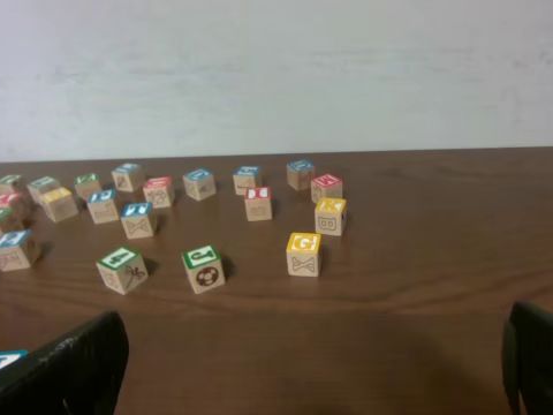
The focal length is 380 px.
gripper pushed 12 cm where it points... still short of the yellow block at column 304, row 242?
yes
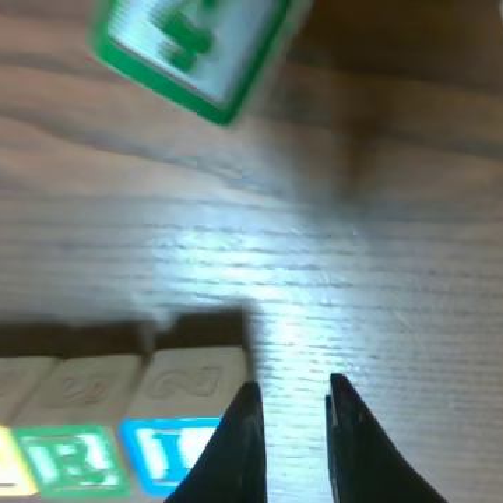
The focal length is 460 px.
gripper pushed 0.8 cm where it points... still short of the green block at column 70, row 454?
yes
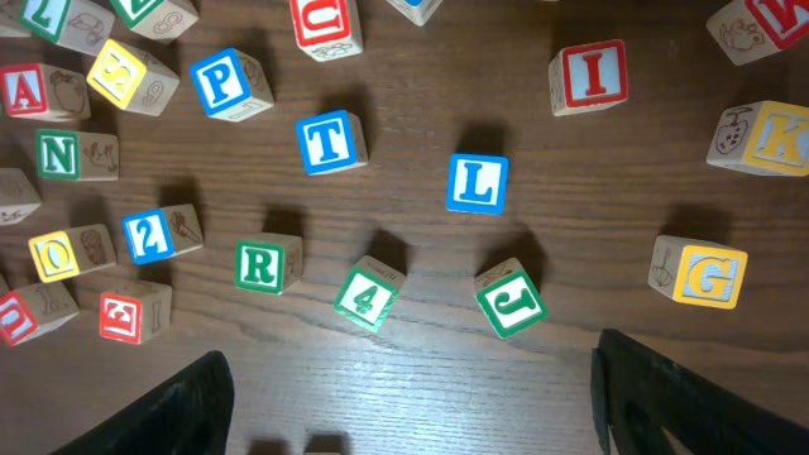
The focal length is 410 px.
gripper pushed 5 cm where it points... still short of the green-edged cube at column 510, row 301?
yes
